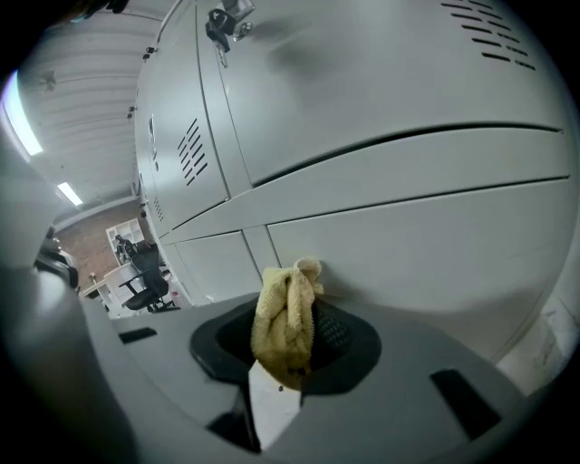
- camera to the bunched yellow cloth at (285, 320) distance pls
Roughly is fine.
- Around 0.08 meters.
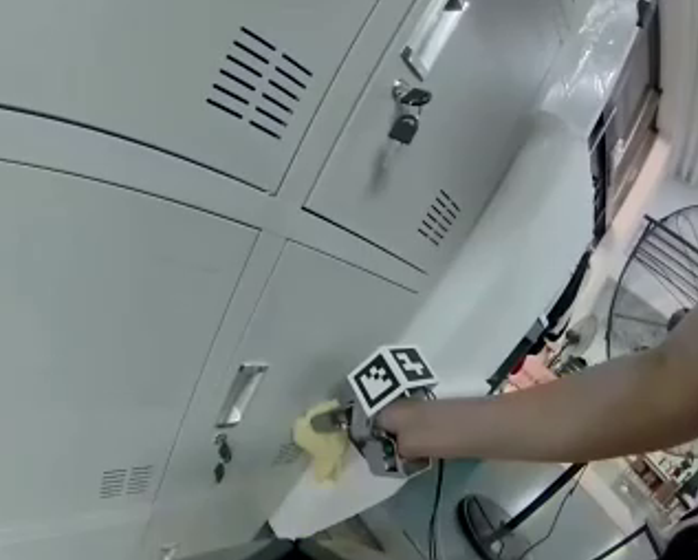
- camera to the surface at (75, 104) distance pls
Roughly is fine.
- Around 0.16 meters.
